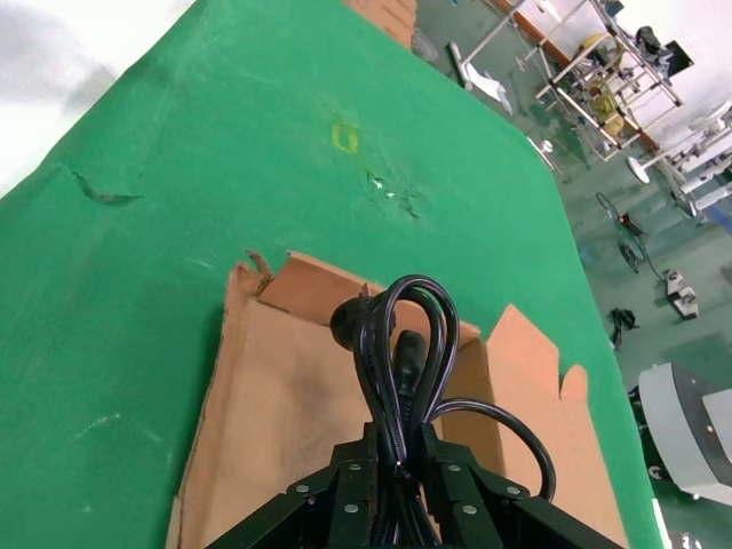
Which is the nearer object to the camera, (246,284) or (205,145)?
(246,284)

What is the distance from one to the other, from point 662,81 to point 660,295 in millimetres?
1840

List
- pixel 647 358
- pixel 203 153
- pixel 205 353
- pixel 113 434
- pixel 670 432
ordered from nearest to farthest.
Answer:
pixel 113 434
pixel 205 353
pixel 203 153
pixel 670 432
pixel 647 358

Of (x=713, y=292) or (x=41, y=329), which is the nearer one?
(x=41, y=329)

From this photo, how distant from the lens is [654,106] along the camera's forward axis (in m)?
4.314

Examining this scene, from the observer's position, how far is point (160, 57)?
1.138ft

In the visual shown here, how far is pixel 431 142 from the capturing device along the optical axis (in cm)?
59.3

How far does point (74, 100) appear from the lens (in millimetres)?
314

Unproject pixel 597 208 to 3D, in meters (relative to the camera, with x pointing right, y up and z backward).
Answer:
(1.767, 0.527, -3.436)

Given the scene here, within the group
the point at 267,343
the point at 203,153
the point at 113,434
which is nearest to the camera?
the point at 113,434

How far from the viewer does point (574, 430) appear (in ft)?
1.509

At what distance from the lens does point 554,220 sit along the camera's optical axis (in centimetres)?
71.1

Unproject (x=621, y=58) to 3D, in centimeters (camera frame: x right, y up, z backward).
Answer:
(227.7, 196.4, -398.6)

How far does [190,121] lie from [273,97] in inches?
4.24

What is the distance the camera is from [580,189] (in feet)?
11.281

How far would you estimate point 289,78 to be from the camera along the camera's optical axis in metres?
0.474

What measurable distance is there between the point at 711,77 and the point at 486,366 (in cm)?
550.2

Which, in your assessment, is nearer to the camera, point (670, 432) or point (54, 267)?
point (54, 267)

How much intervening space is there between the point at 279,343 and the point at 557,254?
19.34 inches

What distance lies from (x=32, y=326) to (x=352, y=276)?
0.183m

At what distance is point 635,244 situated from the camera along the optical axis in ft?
11.558

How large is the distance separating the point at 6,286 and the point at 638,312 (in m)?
3.289

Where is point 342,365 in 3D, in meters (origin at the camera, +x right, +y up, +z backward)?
(-0.019, -0.065, -0.332)
